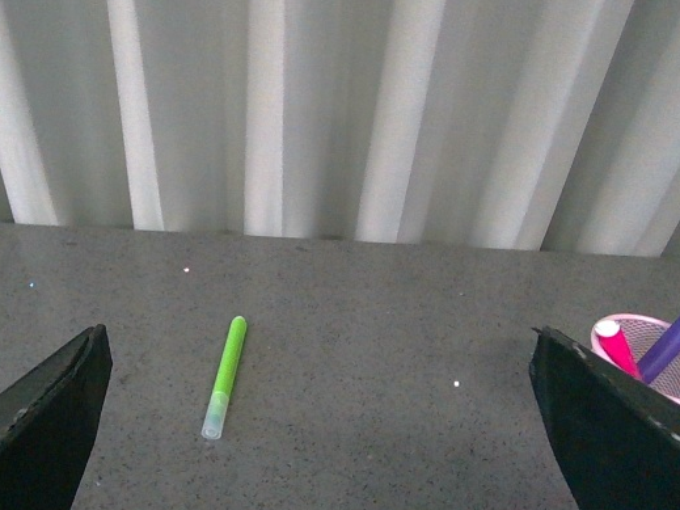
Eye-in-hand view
### Am I to the right of the green marker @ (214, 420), meaning I should slide left? (yes/no)
Yes

### Along the gripper's pointing direction, how far is the fingertip plane from the green marker?
215 millimeters

### In the wrist image, what vertical offset does the green marker have from the end effector's pointing axis?
Down by 270 millimeters

